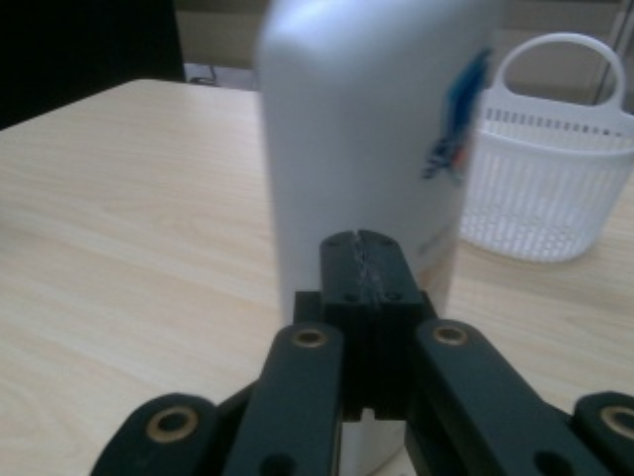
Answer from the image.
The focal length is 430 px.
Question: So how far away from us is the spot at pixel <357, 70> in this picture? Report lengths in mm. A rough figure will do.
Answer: roughly 90 mm

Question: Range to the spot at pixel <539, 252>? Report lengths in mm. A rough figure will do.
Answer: roughly 314 mm

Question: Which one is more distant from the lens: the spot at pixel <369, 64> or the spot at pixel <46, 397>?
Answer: the spot at pixel <46, 397>

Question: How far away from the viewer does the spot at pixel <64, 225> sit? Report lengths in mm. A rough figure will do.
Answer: roughly 383 mm

